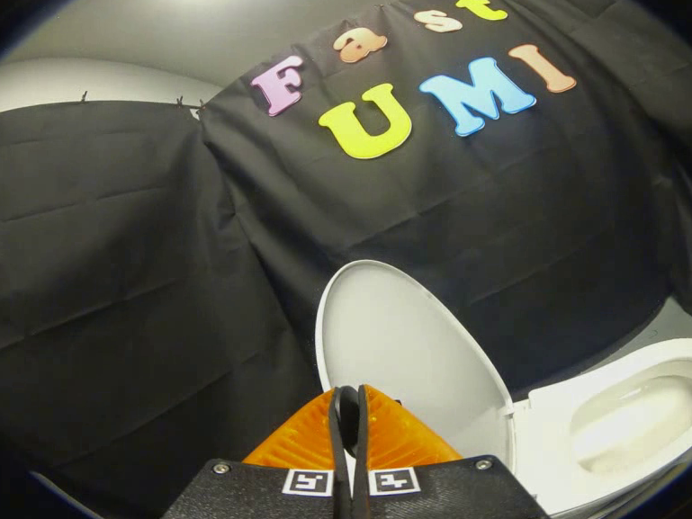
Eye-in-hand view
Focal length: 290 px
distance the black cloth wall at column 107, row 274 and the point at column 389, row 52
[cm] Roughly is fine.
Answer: roughly 125 cm
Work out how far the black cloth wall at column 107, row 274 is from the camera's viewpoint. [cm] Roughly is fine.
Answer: roughly 63 cm
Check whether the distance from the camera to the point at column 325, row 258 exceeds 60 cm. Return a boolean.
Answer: true
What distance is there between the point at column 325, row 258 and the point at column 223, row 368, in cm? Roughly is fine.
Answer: roughly 53 cm
